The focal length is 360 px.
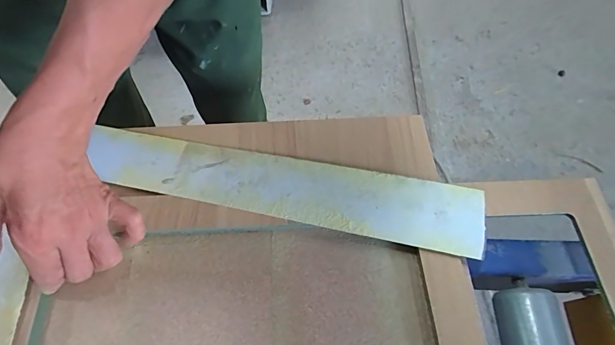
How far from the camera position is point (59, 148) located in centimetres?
27.8

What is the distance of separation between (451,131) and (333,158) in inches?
35.35

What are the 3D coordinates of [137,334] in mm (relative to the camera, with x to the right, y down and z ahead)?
(-156, 150, 314)

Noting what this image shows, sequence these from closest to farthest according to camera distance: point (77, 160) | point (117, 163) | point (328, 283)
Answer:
point (77, 160) < point (328, 283) < point (117, 163)

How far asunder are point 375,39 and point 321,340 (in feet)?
4.205

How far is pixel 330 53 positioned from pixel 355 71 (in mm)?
126

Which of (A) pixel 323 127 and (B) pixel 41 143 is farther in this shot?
(A) pixel 323 127

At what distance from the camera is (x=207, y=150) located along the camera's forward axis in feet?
1.304

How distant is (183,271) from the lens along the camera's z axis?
1.137 ft

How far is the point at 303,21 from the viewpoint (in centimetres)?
147.9

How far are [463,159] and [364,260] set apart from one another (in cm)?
89.3

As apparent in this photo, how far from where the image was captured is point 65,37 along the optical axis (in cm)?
25.8

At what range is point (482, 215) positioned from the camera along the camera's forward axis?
361 millimetres

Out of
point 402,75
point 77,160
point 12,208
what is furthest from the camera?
point 402,75

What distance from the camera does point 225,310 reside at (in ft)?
1.076

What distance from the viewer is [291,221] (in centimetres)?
35.6

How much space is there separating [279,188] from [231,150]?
0.245ft

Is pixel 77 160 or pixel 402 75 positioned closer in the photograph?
pixel 77 160

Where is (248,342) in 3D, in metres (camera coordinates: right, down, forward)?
(-0.054, 0.155, 0.315)

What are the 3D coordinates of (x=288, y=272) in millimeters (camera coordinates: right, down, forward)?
(-19, 100, 349)

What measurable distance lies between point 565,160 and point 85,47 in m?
1.284

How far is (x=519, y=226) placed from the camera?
0.383 meters

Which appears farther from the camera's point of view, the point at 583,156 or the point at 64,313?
the point at 583,156
